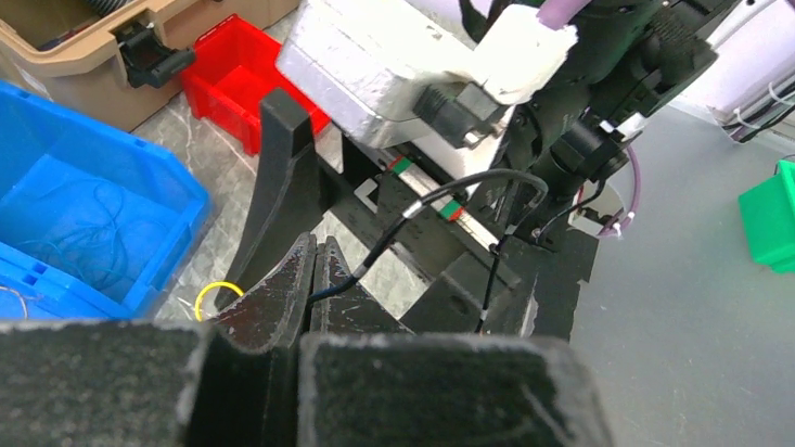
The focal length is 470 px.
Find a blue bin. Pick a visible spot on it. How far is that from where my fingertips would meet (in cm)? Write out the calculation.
Where the fingertips would meet: pixel (320, 244), depth ≈ 14.9 cm
Blue bin: pixel (54, 191), depth ≈ 53.4 cm
Forward = object depth - fingertip depth = 53.4 - 14.9 = 38.5 cm
Right of the fingertips ≈ -32.1 cm
Down from the fingertips ≈ -1.5 cm
Distance = sqrt(forward^2 + right^2 + down^2) = sqrt(38.5^2 + (-32.1)^2 + (-1.5)^2) = 50.1 cm
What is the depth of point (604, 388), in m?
0.493
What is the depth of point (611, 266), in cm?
56.9
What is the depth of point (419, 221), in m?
0.175
